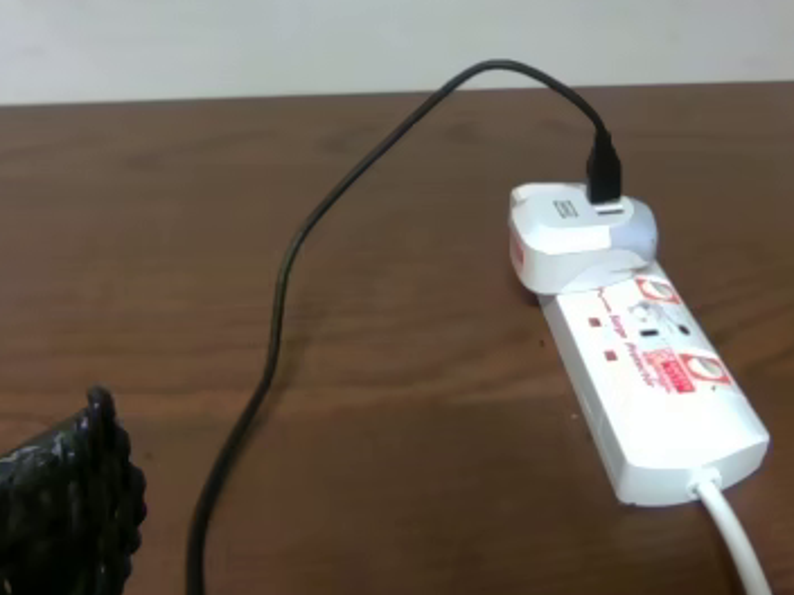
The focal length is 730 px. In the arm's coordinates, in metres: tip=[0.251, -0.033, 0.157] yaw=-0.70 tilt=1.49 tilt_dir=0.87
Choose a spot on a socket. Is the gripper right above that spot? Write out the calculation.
Socket: pixel (653, 361)
Going straight down, the gripper lands: below the picture
Gap right in the picture ≈ 0.077 m
Gap up in the picture ≈ 0.174 m
Picture right, in the arm's axes = (cos(yaw), sin(yaw)) = (cos(-0.70), sin(-0.70)) = (0.765, -0.644)
Picture up, in the arm's axes = (-sin(yaw), cos(yaw)) = (0.644, 0.765)
Move = gap right × picture right + gap up × picture up = 0.077 × (0.765, -0.644) + 0.174 × (0.644, 0.765) = (0.171, 0.084) m
Goal = tip + move = (0.251, -0.033) + (0.171, 0.084) = (0.422, 0.051) m
Length of the move = √(0.171² + 0.084²) = 0.191 m
Lined up (within 0.02 m)? 0.191 ≥ 0.02, so no
